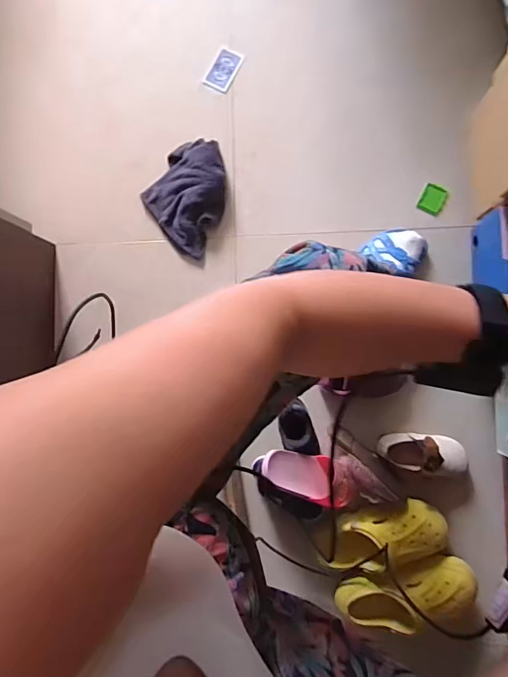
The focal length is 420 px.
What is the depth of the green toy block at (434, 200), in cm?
85.6
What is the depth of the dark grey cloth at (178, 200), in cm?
86.8
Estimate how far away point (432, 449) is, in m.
0.76
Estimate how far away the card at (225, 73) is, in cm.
90.1
